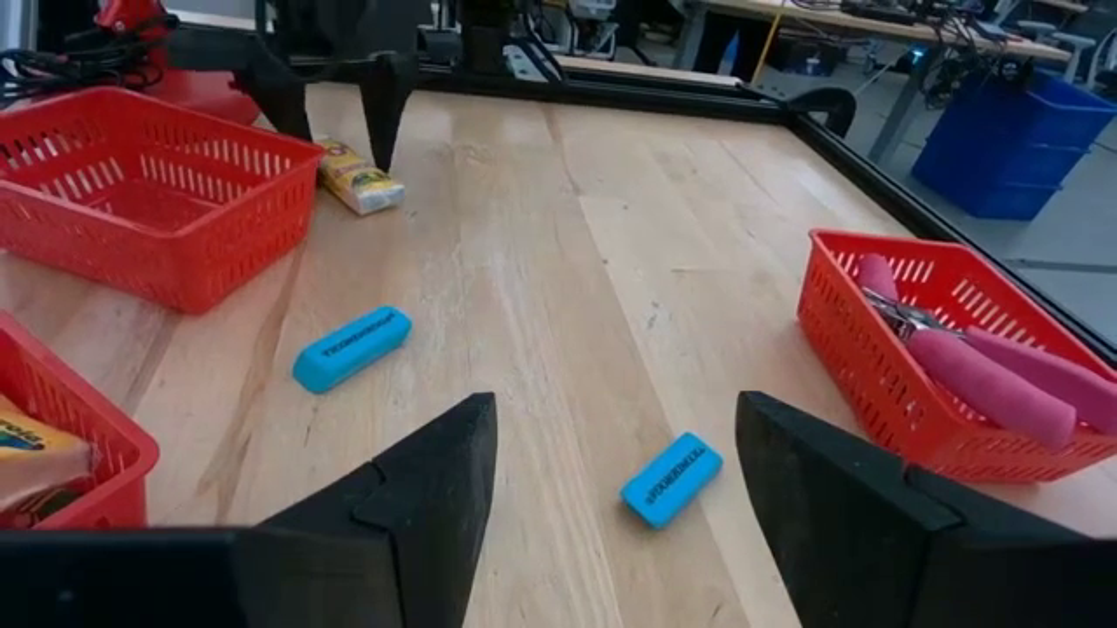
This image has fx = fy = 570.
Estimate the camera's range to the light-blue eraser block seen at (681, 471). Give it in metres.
0.245
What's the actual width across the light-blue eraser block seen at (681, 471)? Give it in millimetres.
21
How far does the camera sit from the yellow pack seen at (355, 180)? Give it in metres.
0.379
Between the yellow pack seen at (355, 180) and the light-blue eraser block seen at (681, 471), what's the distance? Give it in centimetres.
28.2
